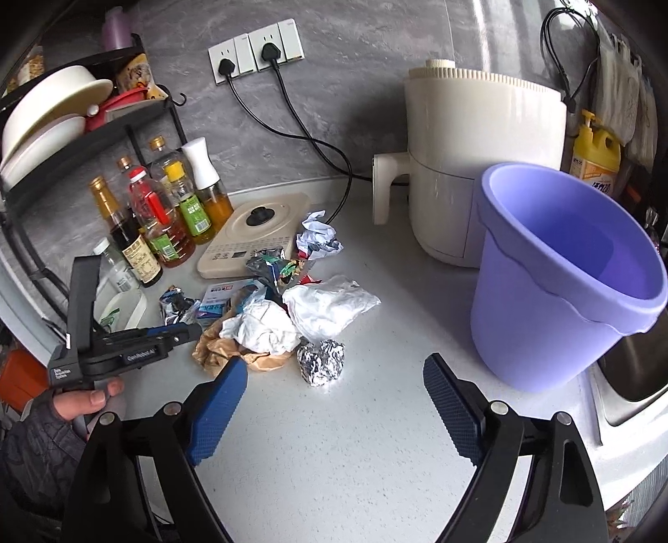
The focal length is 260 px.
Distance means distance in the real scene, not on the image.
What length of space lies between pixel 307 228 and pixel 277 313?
143 mm

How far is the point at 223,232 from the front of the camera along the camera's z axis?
1.484 feet

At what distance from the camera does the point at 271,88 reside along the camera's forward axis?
355mm

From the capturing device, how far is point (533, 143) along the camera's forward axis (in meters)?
0.174

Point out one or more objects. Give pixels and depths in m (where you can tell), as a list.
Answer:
- cream air fryer [471, 162]: 0.214 m
- sink [635, 364]
- black dish rack [89, 147]
- purple bucket [555, 275]: 0.097 m
- foil ball [322, 361]: 0.231 m

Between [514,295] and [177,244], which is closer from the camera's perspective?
[514,295]

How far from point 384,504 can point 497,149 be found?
344 mm

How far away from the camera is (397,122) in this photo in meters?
0.385

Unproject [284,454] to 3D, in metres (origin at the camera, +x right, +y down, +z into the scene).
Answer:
(-0.046, 0.157, 0.199)

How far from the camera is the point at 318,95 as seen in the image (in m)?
0.363

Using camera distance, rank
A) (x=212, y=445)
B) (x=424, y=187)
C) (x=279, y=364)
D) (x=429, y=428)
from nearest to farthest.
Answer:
1. (x=212, y=445)
2. (x=429, y=428)
3. (x=279, y=364)
4. (x=424, y=187)

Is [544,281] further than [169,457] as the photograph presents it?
Yes

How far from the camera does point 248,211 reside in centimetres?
49.3

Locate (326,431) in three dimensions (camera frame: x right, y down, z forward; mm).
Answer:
(-8, 135, 211)

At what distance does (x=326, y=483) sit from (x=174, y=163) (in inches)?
21.32

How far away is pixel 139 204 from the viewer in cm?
35.9

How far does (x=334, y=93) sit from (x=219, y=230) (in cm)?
36.3

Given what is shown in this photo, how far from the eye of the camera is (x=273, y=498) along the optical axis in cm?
16.7
